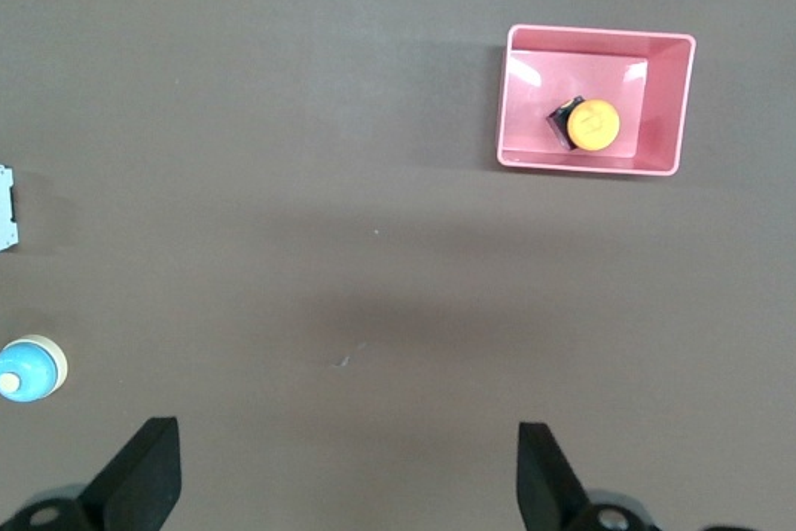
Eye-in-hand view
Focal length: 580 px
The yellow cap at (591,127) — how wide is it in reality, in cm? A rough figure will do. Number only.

4

